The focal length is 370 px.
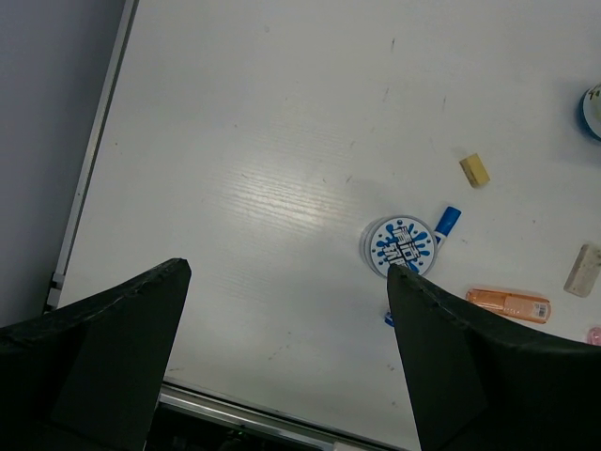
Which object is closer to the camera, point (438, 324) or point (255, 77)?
point (438, 324)

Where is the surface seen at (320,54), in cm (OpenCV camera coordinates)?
(2.3, -19.5, 41.2)

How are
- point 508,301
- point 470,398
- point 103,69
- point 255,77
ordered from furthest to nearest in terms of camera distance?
1. point 103,69
2. point 255,77
3. point 508,301
4. point 470,398

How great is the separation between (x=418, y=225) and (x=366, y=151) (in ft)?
0.373

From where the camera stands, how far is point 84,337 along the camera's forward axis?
8.0 centimetres

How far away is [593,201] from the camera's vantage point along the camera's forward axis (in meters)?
0.393

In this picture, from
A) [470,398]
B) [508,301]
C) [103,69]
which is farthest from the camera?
[103,69]

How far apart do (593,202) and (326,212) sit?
287 mm

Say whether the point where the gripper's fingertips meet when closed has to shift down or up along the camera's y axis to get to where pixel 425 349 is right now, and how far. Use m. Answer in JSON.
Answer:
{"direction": "down", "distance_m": 0.017}

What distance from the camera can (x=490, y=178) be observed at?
40.0 cm

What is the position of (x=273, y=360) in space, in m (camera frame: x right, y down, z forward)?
(-0.030, 0.147, 0.413)

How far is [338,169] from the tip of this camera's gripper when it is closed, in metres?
0.277

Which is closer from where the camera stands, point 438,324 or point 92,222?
point 438,324

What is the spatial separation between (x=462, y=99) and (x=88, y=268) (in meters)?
0.466

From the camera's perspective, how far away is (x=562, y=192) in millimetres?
395

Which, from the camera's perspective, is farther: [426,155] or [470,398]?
[426,155]

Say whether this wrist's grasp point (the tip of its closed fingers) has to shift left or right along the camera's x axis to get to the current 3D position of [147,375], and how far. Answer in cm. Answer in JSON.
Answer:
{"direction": "left", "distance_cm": 4.1}

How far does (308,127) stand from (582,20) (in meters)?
0.317

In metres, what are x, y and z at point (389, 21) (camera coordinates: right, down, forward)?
(0.099, -0.232, 0.408)

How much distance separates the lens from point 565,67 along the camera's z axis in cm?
39.6

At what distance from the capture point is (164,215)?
0.422 metres

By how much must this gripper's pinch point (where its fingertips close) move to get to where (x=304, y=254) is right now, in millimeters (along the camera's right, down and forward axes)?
(11, 11, 262)

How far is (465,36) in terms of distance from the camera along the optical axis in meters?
0.403

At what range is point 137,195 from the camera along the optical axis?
1.391 feet

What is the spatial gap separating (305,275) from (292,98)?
0.654 feet

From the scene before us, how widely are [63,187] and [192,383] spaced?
281 mm

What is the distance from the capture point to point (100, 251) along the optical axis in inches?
16.79
